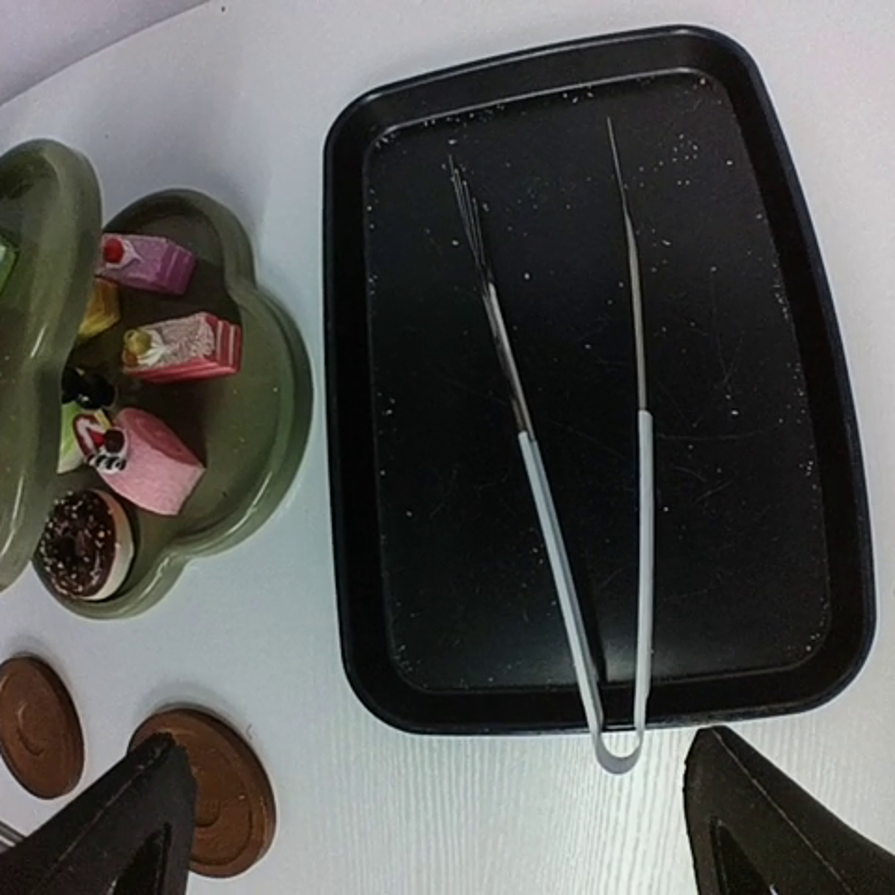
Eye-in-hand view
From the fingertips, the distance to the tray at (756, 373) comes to 0.24 m.
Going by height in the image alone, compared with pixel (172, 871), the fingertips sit higher.
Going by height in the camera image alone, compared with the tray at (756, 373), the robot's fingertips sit lower.
